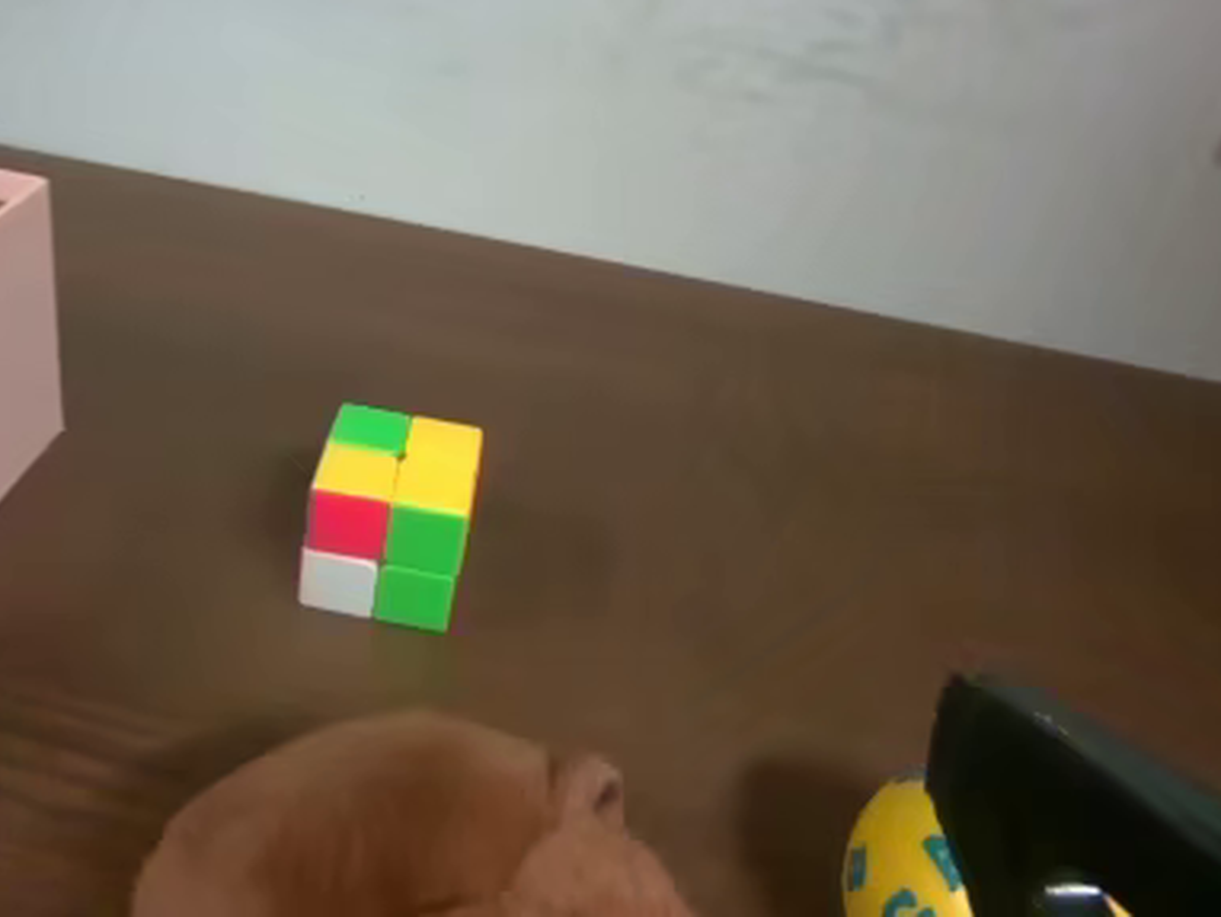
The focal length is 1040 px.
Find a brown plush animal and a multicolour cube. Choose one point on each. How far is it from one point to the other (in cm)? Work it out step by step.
Brown plush animal: at (410, 816), depth ~ 21.3 cm
Multicolour cube: at (394, 480), depth ~ 32.7 cm
Gap in the image plane ~ 5.4 cm
Depth gap = 32.7 - 21.3 = 11.4 cm
Straight-line distance = sqrt(gap in the image plane**2 + depth gap**2) = sqrt(5.4**2 + 11.4**2) = 12.6 cm
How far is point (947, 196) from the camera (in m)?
0.580
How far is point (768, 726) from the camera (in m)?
0.327
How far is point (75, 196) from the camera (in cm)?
59.7
